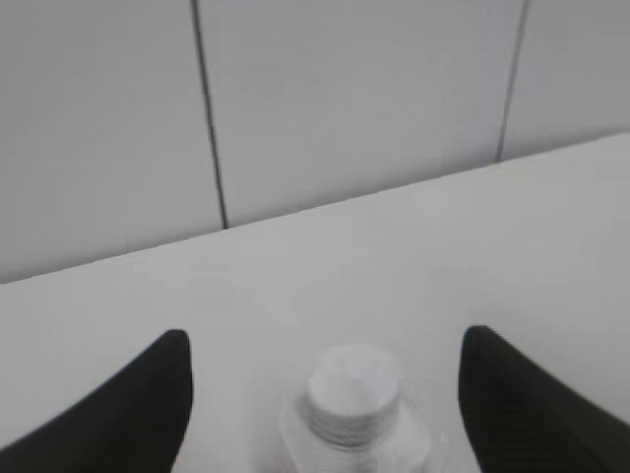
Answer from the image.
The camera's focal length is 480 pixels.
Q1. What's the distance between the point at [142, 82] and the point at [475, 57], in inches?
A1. 15.1 in

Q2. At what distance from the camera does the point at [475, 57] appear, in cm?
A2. 58.4 cm

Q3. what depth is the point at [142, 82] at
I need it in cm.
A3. 44.7 cm

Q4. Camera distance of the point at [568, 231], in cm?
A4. 44.5 cm

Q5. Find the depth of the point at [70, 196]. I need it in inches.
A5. 18.5 in

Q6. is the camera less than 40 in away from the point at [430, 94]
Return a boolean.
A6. true

